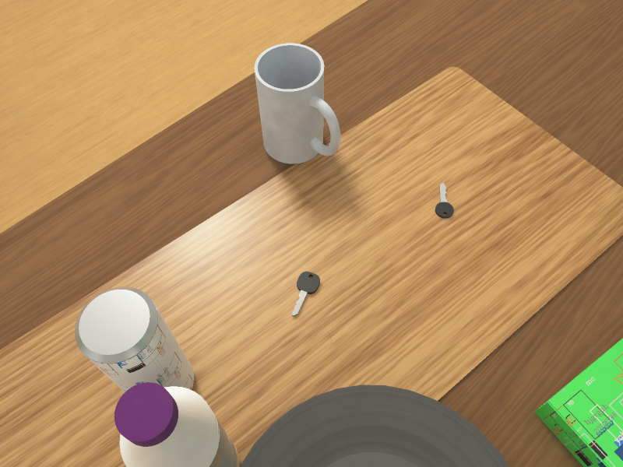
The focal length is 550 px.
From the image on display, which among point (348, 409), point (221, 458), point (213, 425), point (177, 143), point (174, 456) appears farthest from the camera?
point (177, 143)

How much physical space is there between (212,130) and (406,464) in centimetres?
39.7

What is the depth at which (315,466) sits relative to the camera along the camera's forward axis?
1.407 ft

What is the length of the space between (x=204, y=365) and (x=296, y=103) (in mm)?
250

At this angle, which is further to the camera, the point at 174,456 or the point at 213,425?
the point at 213,425

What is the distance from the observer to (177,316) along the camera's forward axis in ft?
1.65

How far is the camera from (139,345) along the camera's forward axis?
349mm

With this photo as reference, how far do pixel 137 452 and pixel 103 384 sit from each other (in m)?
0.19

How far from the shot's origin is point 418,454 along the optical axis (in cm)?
43.2

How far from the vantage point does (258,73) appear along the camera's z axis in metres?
0.52

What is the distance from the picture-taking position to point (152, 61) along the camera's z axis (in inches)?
74.11

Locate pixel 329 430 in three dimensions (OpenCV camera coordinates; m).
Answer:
(0.014, 0.155, 0.437)

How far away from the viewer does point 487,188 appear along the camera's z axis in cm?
57.3

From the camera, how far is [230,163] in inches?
23.51

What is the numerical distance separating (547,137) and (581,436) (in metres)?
0.33

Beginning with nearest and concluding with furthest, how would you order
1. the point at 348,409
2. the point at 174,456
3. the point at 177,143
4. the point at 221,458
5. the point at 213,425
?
the point at 174,456 < the point at 213,425 < the point at 221,458 < the point at 348,409 < the point at 177,143

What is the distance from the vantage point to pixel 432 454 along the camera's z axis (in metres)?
0.43

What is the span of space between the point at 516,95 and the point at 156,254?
17.43 inches

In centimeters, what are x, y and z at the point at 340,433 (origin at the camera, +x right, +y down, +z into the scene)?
(2.3, 15.7, 43.7)

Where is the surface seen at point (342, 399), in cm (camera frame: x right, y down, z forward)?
(2.5, 13.3, 44.3)

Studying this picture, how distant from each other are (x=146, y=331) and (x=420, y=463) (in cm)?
23.5

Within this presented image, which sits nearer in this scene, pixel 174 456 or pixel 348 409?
pixel 174 456

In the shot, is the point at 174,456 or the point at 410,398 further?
the point at 410,398
